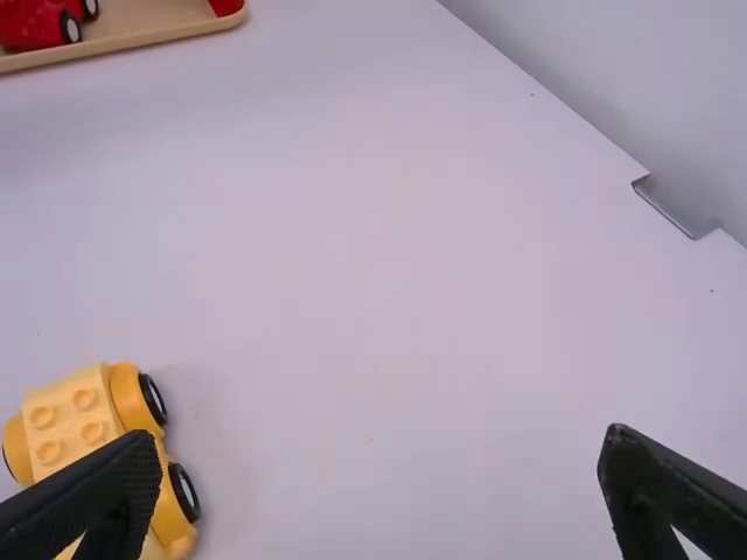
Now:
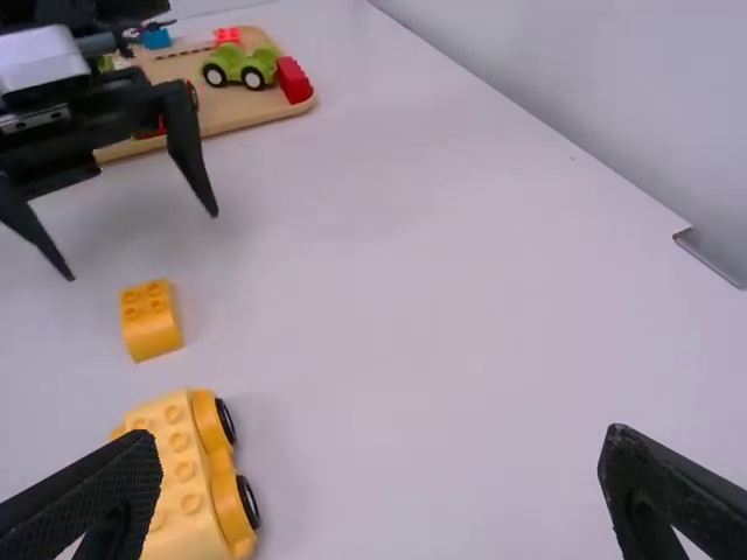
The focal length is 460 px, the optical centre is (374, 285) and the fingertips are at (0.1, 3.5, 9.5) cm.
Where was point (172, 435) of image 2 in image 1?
[85, 426]
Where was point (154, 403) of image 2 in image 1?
[60, 387]
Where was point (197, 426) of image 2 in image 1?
[118, 411]
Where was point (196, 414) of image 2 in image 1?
[115, 397]
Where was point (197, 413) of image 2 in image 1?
[117, 396]
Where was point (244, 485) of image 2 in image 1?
[178, 474]
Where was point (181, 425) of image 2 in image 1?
[96, 412]
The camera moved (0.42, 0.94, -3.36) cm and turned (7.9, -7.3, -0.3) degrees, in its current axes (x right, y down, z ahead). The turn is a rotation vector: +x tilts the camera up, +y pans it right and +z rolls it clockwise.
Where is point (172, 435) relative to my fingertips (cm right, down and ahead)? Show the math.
Match in image 1: (85, 426)
Lens distortion: small
Without the rotation = (85, 426) rotated by (-7.9, 7.3, 0.3) degrees = (148, 485)
Shift in y = 485 - 435 = 50 px
Pixels from centre = 485 - 285 = 200 px
Depth = (focal length · move down - pixels from centre · move ahead) / shift = (460 · 0.94 - 200 · (-3.36)) / 50 = (432.4 - (-672)) / 50 = 1104.4 / 50 = 22.1 cm
Right of the camera ≈ -9.8 cm
Down from the camera ≈ 7.3 cm
From the fingertips = (right, down, depth) - fingertips = (-9.8, 7.3, 22.1) - (0.1, 3.5, 9.5) = (-9.9, 3.8, 12.6) cm
Between the fingers? no
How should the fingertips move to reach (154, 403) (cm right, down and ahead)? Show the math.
Match in image 1: (60, 387)
Lens distortion: small
Without the rotation = (60, 387) rotated by (-7.9, 7.3, 0.3) degrees = (129, 444)
Shift in y = 444 - 403 = 41 px
Pixels from centre = 444 - 285 = 159 px
Depth = (focal length · move down - pixels from centre · move ahead) / shift = (460 · 0.94 - 159 · (-3.36)) / 41 = (432.4 - (-534.24)) / 41 = 966.64 / 41 = 23.6 cm
Right of the camera = (x - centre x) · depth / focal length = (154 - 374) · 23.6 / 460 = -11.3 cm
Down from the camera = (y - centre y) · depth / focal length = (403 - 285) · 23.6 / 460 = 6.1 cm
From the fingertips = (right, down, depth) - fingertips = (-11.3, 6.1, 23.6) - (0.1, 3.5, 9.5) = (-11.4, 2.6, 14.1) cm
Between the fingers? no
